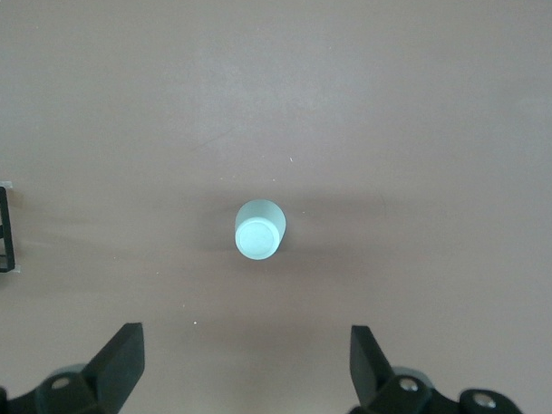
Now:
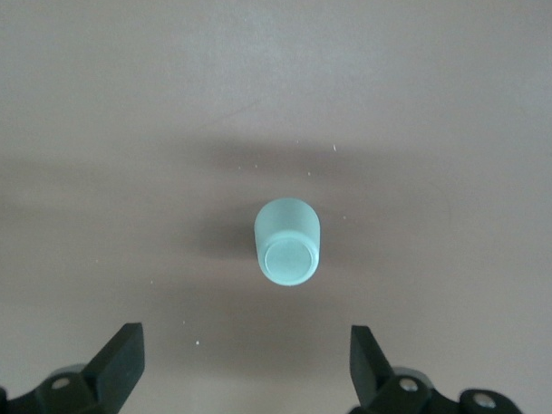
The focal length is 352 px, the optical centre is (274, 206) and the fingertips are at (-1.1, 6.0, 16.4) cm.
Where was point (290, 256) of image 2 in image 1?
[258, 236]
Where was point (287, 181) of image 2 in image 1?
[258, 186]
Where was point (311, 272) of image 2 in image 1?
[275, 247]
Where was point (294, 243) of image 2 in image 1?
[260, 226]
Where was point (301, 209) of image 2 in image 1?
[268, 204]
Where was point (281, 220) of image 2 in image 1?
[251, 211]
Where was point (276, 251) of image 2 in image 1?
[247, 233]
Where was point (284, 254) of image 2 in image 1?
[253, 234]
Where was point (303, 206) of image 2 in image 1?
[270, 203]
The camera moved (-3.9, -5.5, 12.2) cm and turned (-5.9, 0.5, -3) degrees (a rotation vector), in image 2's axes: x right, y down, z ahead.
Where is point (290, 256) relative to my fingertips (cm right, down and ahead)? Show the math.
Match in image 1: (258, 236)
Lens distortion: small
Corrected for the turn = (258, 236) rotated by (5.9, -0.5, 3) degrees = (254, 199)
Parallax in y = 199 − 256 = -57 px
Pixels from centre = 199 − 206 = -7 px
Depth = (focal length × move down − pixels from centre × move ahead) / parallax = (352 × (-5.5) − (-7) × 12.2) / (-57) = (-1936 − (-85.4)) / (-57) = -1850.6 / (-57) = 32.5 cm
Right of the camera = (x − centre x) × depth / focal length = (290 − 274) × 32.5 / 352 = 1.5 cm
Down from the camera = (y − centre y) × depth / focal length = (256 − 206) × 32.5 / 352 = 4.6 cm
Offset = (right, down, depth) − fingertips = (1.5, 4.6, 32.5) − (-1.1, 6.0, 16.4) = (2.6, -1.4, 16.1) cm
Is that point where the fingertips would close? no
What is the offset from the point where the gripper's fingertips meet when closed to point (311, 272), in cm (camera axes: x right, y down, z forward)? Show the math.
Match in image 1: (275, 247)
Lens distortion: small
Corrected for the turn = (275, 247) rotated by (5.9, -0.5, 3) degrees = (271, 211)
Parallax in y = 211 − 272 = -61 px
Pixels from centre = 211 − 206 = 5 px
Depth = (focal length × move down − pixels from centre × move ahead) / parallax = (352 × (-5.5) − 5 × 12.2) / (-61) = (-1936 − 61) / (-61) = -1997 / (-61) = 32.7 cm
Right of the camera = (x − centre x) × depth / focal length = (311 − 274) × 32.7 / 352 = 3.4 cm
Down from the camera = (y − centre y) × depth / focal length = (272 − 206) × 32.7 / 352 = 6.1 cm
Offset = (right, down, depth) − fingertips = (3.4, 6.1, 32.7) − (-1.1, 6.0, 16.4) = (4.5, 0.1, 16.3) cm
Is that point where the fingertips would close? no
